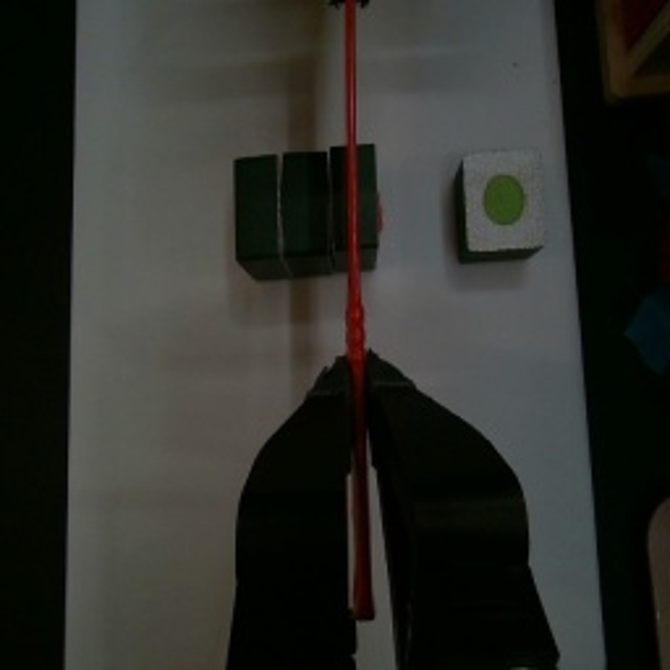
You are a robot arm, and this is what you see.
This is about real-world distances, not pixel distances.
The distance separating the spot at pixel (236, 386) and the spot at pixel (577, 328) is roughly 18 cm.
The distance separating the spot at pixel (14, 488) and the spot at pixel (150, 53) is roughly 19 cm.
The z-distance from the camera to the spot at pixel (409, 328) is 21 cm.
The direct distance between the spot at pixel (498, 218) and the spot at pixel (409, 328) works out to 6 cm.
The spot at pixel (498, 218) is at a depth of 20 cm.
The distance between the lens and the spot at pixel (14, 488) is 22 cm.
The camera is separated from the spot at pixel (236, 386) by 21 cm.
